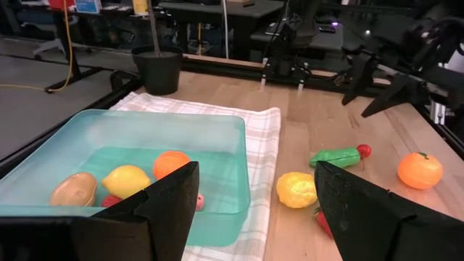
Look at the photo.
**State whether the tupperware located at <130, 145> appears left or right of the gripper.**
Left

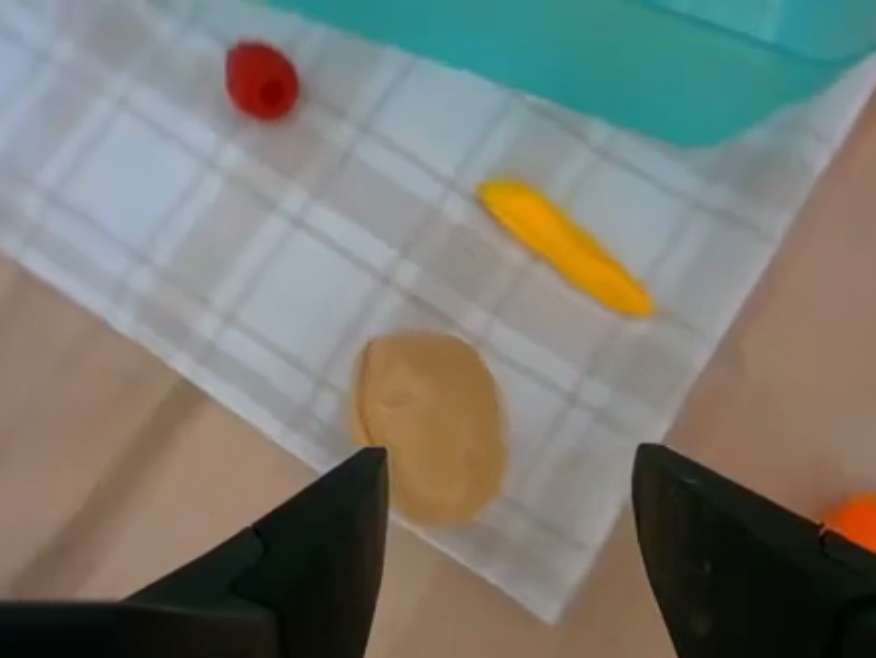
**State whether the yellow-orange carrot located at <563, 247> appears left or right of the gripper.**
Right

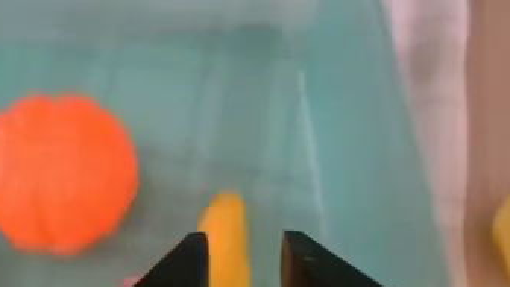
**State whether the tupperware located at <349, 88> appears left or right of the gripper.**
Right

